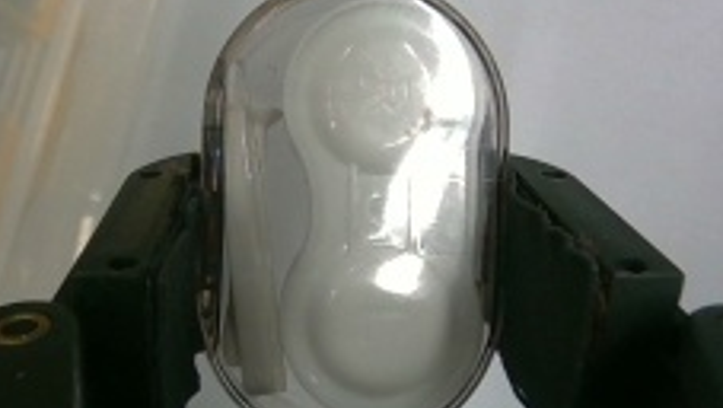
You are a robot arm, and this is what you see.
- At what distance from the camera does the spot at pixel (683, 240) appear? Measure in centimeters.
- 27.5cm
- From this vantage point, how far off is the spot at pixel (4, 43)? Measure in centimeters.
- 24.9cm
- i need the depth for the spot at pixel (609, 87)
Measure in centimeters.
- 28.5cm
